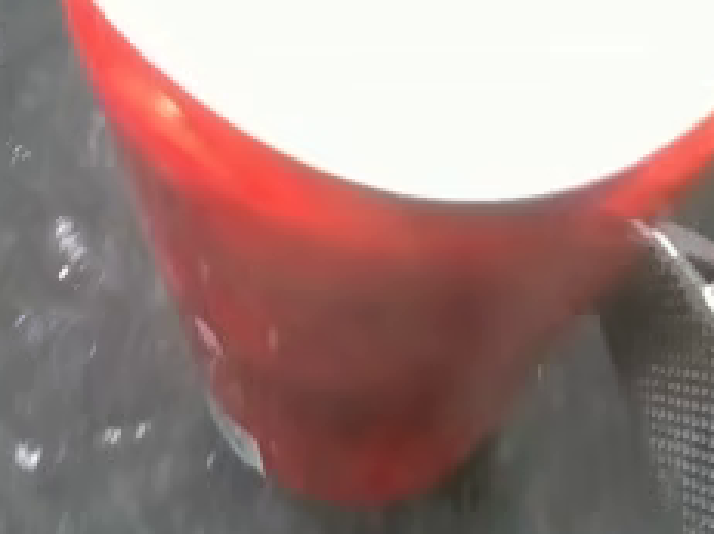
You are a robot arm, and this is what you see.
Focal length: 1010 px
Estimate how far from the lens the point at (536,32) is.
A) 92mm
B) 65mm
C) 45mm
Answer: B)
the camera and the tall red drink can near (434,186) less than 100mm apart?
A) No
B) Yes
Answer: B)
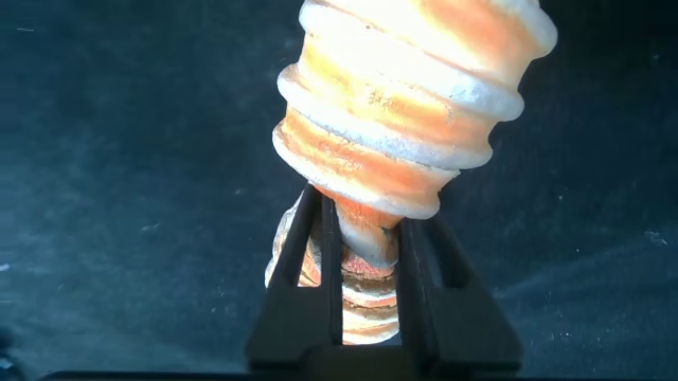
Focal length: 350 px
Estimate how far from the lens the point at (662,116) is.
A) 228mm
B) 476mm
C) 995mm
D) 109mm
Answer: D)
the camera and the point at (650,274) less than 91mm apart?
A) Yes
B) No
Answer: B)
